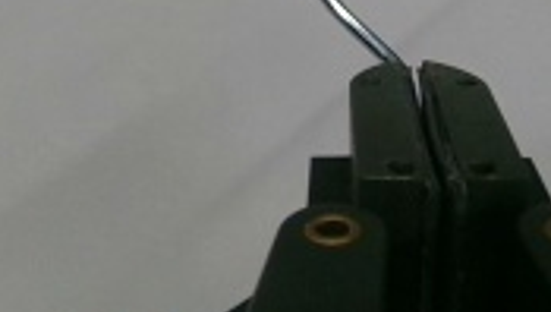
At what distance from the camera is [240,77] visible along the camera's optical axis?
177 millimetres

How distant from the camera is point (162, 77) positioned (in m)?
0.177

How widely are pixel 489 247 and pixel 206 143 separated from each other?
0.102 meters

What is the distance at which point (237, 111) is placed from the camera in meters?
0.174

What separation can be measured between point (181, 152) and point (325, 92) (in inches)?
1.54

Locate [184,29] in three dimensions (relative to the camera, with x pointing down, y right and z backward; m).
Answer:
(-0.034, -0.024, -0.183)

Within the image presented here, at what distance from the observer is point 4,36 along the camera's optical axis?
18.3 cm

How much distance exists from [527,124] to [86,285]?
0.112m

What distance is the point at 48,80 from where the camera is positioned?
0.582 ft

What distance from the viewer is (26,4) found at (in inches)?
7.35

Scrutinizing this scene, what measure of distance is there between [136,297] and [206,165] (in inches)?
1.32

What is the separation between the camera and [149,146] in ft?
0.558

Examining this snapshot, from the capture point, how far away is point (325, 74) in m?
0.178

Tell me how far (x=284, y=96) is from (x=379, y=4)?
0.039 meters

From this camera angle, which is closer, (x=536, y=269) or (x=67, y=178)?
(x=536, y=269)

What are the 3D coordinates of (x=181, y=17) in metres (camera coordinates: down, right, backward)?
(-0.038, -0.025, -0.185)

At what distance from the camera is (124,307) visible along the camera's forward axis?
155mm

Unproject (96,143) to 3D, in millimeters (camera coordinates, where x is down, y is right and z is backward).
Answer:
(-4, -43, -171)
